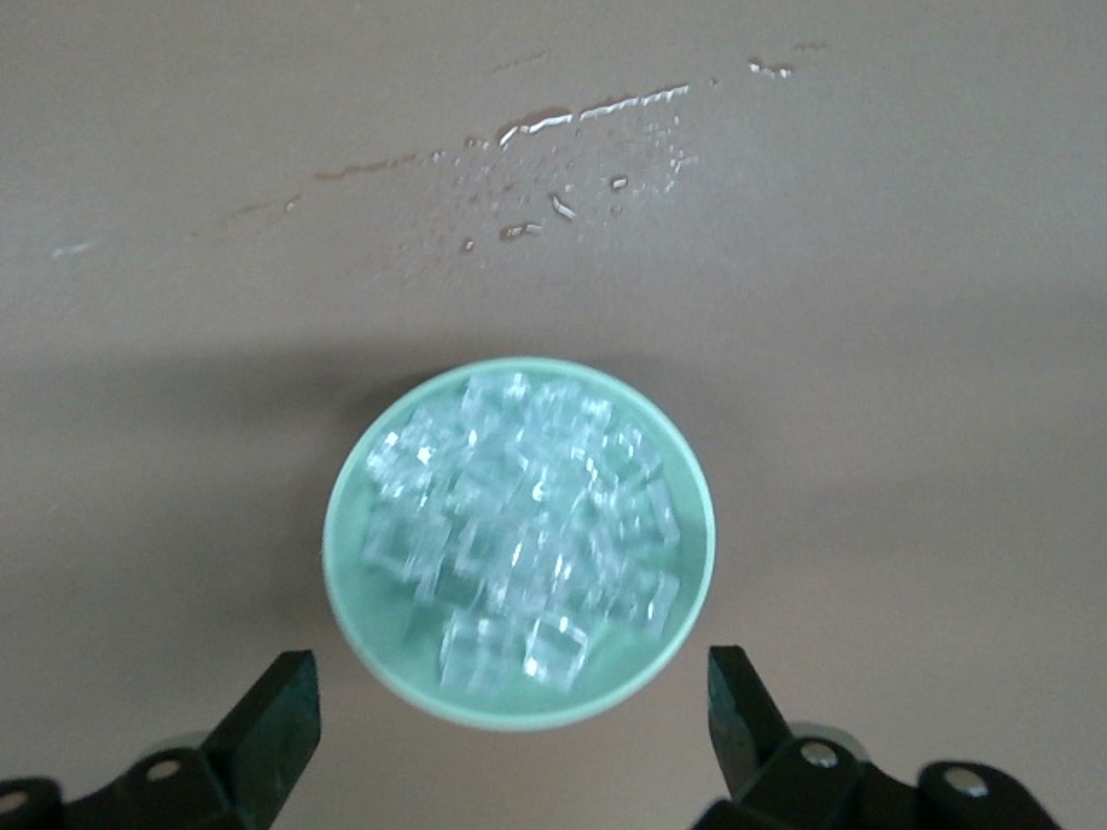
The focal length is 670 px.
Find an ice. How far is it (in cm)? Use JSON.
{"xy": [559, 640], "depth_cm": 25.6}
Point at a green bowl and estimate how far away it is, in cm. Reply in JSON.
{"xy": [371, 606], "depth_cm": 24.0}
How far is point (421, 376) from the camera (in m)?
0.271
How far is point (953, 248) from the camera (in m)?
0.277
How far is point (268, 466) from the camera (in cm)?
27.1
